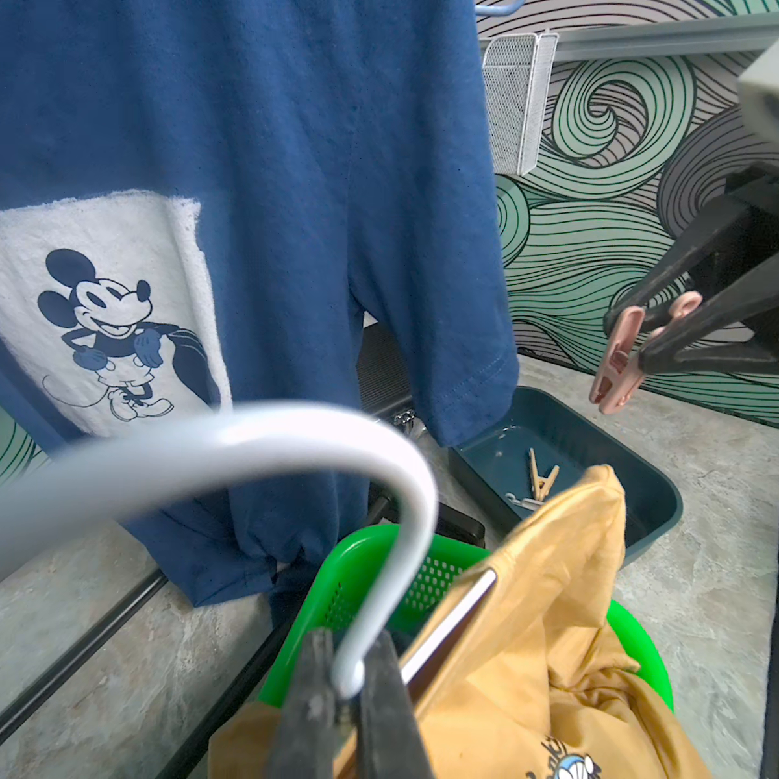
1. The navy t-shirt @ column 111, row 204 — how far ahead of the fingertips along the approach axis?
8.2 inches
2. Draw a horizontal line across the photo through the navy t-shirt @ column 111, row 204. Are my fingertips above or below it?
Below
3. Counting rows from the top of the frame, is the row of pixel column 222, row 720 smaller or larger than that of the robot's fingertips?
Larger
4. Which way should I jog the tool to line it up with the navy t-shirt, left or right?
Left
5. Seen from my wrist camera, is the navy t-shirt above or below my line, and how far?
2.7 inches up
